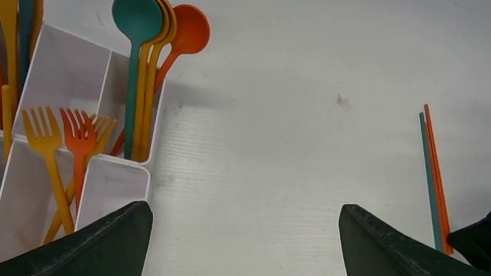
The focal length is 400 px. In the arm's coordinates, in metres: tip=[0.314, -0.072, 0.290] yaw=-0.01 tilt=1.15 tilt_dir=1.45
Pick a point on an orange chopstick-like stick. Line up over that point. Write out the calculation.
Orange chopstick-like stick: at (443, 220)
Spot straight below the gripper: (191, 247)
Gap right in the image ~ 0.295 m
Gap up in the image ~ 0.034 m
Image right, in the arm's axes = (cos(yaw), sin(yaw)) = (cos(-0.01), sin(-0.01)) = (1.000, -0.010)
Image up, in the arm's axes = (-sin(yaw), cos(yaw)) = (0.010, 1.000)
Move = gap right * image right + gap up * image up = 0.295 * (1.000, -0.010) + 0.034 * (0.010, 1.000) = (0.295, 0.031) m
Goal = tip + move = (0.314, -0.072) + (0.295, 0.031) = (0.609, -0.041) m
Distance to move = sqrt(0.295**2 + 0.031**2) = 0.297 m
Lined up before the move (within 0.02 m)? 0.297 >= 0.02, so no
